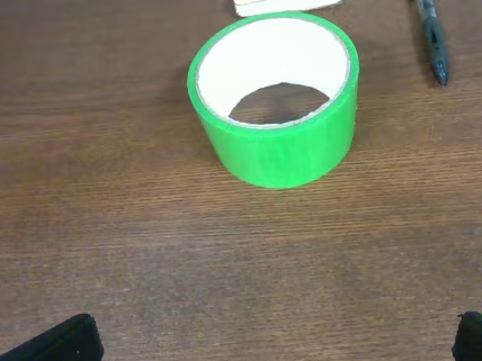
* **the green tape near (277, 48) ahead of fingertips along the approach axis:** 6.7 inches
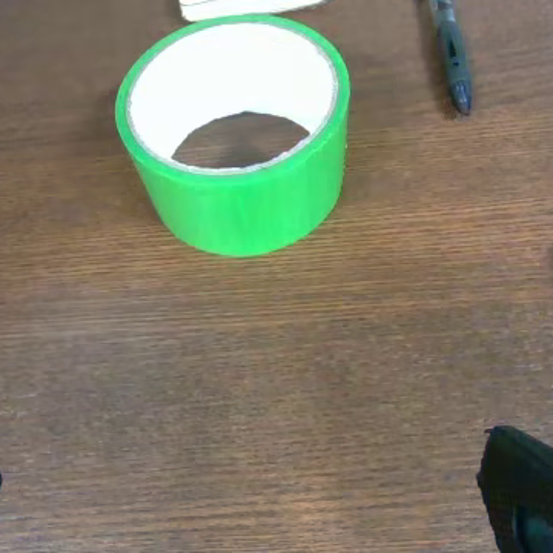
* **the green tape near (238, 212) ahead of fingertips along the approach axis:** 4.1 inches
